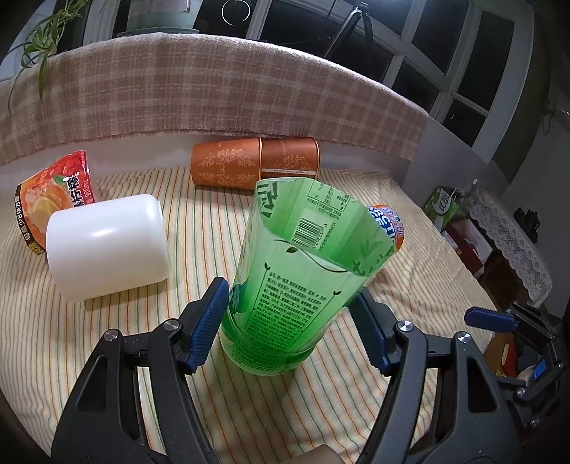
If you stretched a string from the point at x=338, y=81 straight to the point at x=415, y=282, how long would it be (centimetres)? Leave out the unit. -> 30.6
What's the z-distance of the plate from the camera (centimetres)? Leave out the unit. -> Not in the image.
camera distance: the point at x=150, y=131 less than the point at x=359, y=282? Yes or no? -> No.
